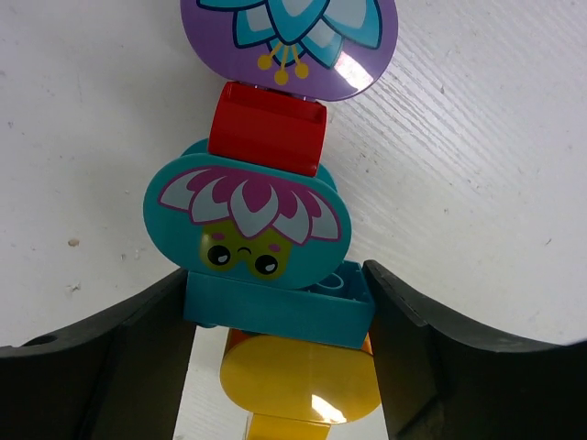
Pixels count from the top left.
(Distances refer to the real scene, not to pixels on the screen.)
Any idea how far the spot at pixel (94, 325) is from the spot at pixel (61, 123)?
Answer: 0.112 m
Please tell me the depth of the spot at pixel (291, 49) as seen from the camera.
Answer: 0.105 m
Need depth of the spot at pixel (61, 123) from the camera.
Answer: 0.155 m
Could you check if the spot at pixel (94, 325) is closer to the camera than 0.06 m? (yes/no)
Answer: No
is the spot at pixel (62, 294) behind the spot at pixel (75, 87) depth-wise
(yes/no)
Answer: Yes
